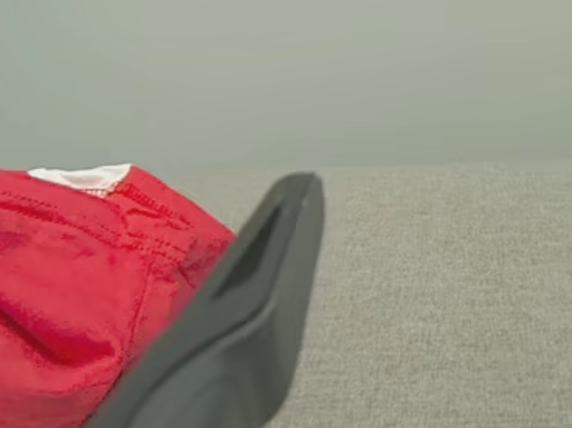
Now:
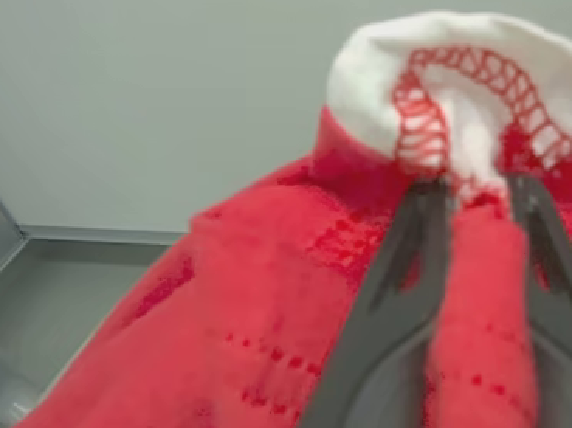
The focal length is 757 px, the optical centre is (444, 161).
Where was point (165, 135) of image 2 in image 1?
hidden
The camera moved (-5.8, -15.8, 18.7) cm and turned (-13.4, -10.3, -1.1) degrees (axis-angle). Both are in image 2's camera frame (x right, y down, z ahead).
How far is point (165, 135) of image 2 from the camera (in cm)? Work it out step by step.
In image 1: hidden, so can't triangulate
Depth by eye ≈ 72.6 cm
